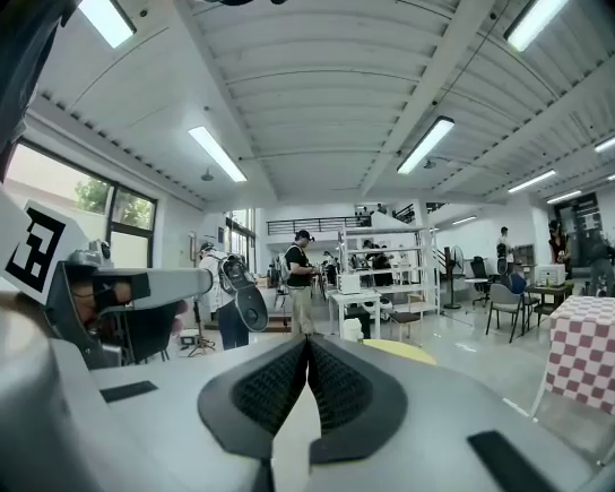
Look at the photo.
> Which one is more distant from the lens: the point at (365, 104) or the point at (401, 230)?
point at (401, 230)
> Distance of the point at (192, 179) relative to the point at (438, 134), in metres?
3.93
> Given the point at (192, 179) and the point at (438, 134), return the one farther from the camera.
point at (192, 179)
